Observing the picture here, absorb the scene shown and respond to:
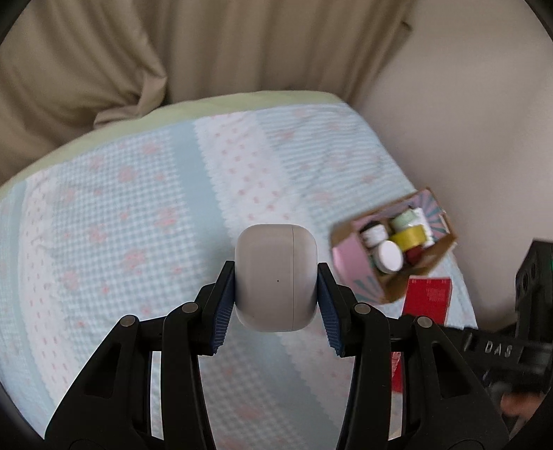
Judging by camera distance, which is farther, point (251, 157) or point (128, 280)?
point (251, 157)

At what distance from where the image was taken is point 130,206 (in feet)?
1.26

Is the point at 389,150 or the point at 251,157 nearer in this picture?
the point at 251,157

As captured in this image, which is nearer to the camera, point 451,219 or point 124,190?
point 124,190

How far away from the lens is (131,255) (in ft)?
1.15

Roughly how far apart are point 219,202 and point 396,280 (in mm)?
426

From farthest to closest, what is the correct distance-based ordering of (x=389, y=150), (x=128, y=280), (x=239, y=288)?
(x=389, y=150) > (x=128, y=280) > (x=239, y=288)

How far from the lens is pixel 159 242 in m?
0.38

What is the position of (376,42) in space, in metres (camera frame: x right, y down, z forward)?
(0.392, -0.697, 0.543)

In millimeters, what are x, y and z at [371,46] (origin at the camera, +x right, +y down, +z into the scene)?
(378, -695, 573)

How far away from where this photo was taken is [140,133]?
0.45 meters

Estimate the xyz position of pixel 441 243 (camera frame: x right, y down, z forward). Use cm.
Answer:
(44.1, 5.8, 45.5)

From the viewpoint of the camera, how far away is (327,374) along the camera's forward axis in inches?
13.38

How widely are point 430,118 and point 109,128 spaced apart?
1.08 m

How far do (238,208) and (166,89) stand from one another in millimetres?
475

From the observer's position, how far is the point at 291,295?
0.325 ft

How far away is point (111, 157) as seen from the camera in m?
0.41

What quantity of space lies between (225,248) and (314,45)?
773 millimetres

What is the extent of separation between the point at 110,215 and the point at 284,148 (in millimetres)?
453

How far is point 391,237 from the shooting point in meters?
0.45

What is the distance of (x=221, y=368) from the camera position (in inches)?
12.25

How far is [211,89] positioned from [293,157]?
1.331ft

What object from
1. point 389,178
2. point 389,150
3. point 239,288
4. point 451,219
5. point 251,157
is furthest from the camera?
point 389,150
